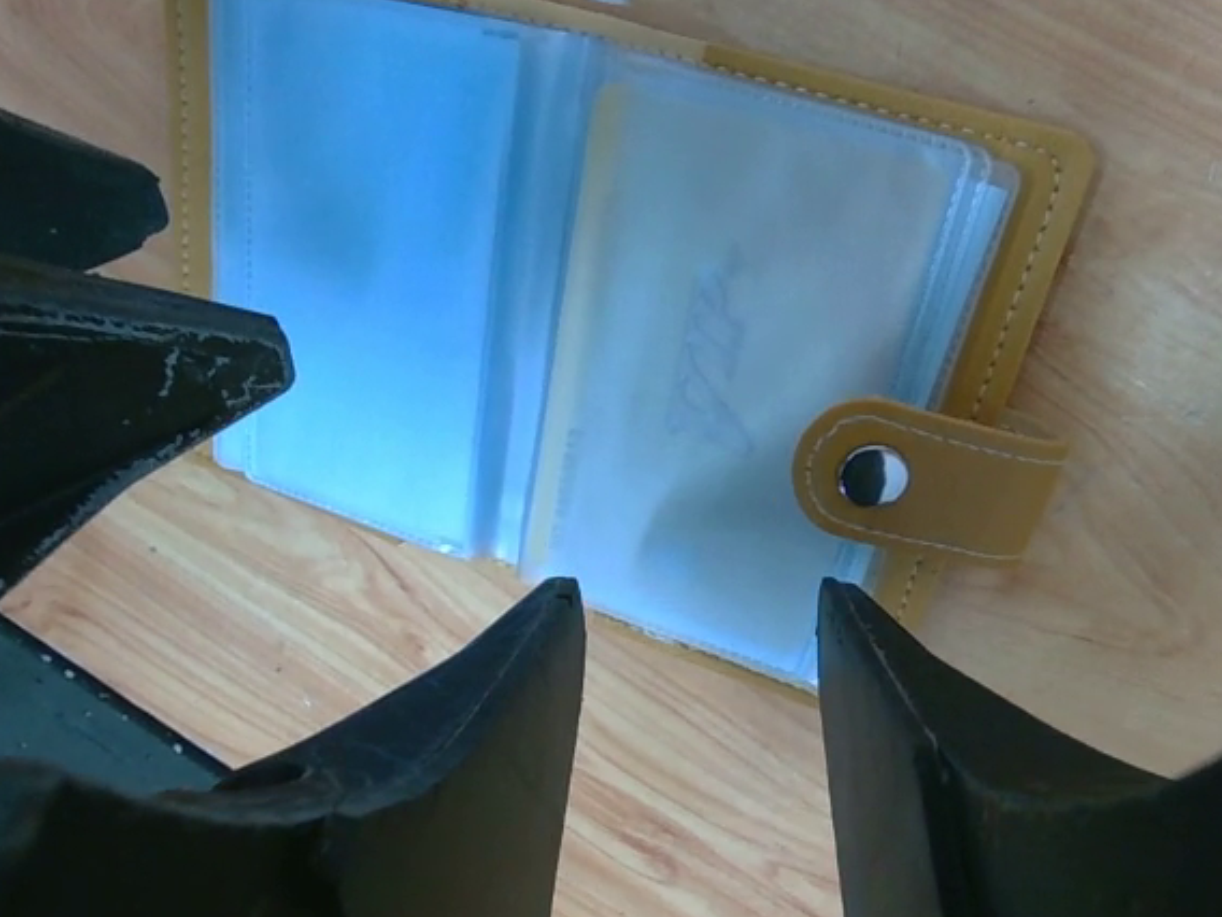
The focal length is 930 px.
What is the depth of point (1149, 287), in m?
0.134
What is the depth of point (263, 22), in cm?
15.5
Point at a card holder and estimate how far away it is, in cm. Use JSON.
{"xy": [609, 240], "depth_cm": 14.6}
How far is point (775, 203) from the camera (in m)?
0.136
